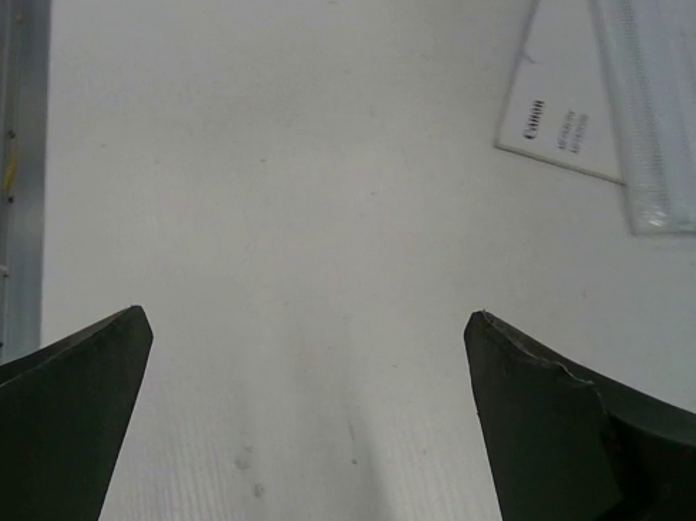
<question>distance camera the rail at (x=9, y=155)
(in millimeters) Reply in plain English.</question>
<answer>The distance from the camera to the rail at (x=9, y=155) is 366 mm.</answer>
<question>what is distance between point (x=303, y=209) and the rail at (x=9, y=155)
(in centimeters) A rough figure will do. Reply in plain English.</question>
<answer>The real-world distance between point (x=303, y=209) and the rail at (x=9, y=155) is approximately 21 cm.</answer>
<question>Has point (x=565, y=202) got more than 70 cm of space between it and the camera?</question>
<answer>nope</answer>
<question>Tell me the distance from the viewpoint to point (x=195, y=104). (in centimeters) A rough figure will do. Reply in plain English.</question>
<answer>The estimated depth of point (x=195, y=104) from the camera is 36 cm.</answer>
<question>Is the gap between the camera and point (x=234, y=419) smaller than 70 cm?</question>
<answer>yep</answer>
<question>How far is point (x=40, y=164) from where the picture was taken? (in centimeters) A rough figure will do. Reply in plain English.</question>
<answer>Point (x=40, y=164) appears at a camera distance of 34 cm.</answer>
